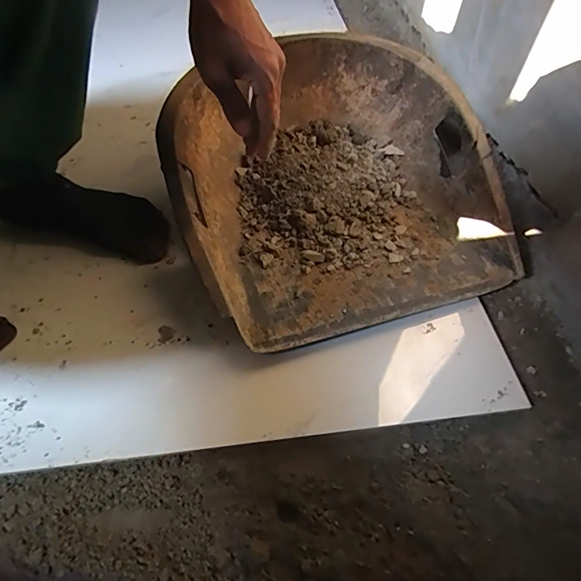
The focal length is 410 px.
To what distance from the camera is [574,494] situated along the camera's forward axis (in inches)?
16.34

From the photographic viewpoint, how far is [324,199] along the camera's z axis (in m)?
0.57

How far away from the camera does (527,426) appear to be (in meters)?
0.45

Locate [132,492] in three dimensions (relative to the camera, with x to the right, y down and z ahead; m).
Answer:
(-0.154, 0.196, 0.399)

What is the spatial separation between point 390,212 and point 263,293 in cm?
23.6

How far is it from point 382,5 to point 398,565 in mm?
1212

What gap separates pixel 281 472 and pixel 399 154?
1.599ft

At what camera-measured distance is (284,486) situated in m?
0.41

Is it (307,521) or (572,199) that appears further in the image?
(572,199)

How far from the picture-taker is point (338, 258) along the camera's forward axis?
53.3cm

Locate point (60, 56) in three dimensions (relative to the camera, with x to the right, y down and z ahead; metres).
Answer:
(-0.245, -0.248, 0.437)

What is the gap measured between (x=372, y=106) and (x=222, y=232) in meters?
0.32

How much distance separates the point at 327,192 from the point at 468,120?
8.37 inches

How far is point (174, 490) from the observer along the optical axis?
40.4 centimetres

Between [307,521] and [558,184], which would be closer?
[307,521]

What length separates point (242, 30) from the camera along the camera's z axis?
376 mm

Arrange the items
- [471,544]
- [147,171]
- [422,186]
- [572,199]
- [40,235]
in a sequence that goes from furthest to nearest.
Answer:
[147,171] > [422,186] > [40,235] > [572,199] > [471,544]

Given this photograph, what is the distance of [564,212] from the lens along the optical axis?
0.52 m

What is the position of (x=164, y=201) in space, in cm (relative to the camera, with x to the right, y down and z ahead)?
(-21.0, -14.8, 68.3)

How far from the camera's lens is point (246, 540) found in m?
0.39

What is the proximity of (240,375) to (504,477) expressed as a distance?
295 millimetres

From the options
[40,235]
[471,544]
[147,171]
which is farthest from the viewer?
[147,171]

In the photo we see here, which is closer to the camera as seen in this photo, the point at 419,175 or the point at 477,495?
the point at 477,495
